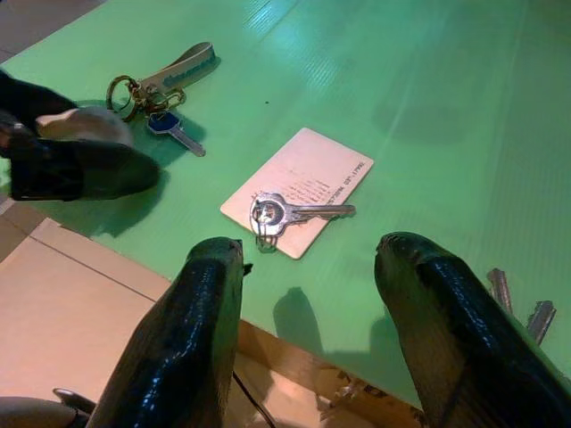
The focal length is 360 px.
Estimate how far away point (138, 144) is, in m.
0.21
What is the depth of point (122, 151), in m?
0.17
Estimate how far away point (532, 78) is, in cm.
24.4
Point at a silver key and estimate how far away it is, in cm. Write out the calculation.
Pixel: (272, 214)
Endpoints: (250, 214), (353, 214)
Size in pixels = 353 - 250 = 103 px
True size: about 5.1 cm
Distance = focal length * true size / size in pixels = 360 * 5.1 / 103 = 17.8 cm
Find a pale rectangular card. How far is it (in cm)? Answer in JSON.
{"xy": [314, 171], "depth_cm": 19.5}
